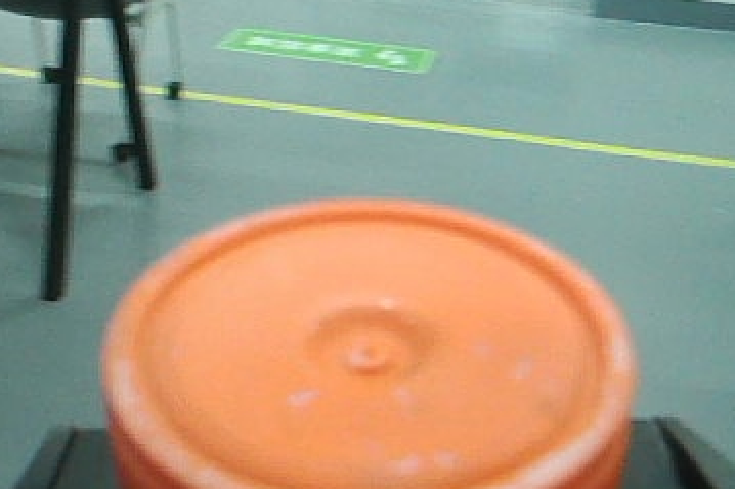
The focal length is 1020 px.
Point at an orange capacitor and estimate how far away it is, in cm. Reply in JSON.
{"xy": [367, 395], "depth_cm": 7.9}
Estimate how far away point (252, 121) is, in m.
3.078
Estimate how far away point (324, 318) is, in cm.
8.6
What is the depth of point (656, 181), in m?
2.803
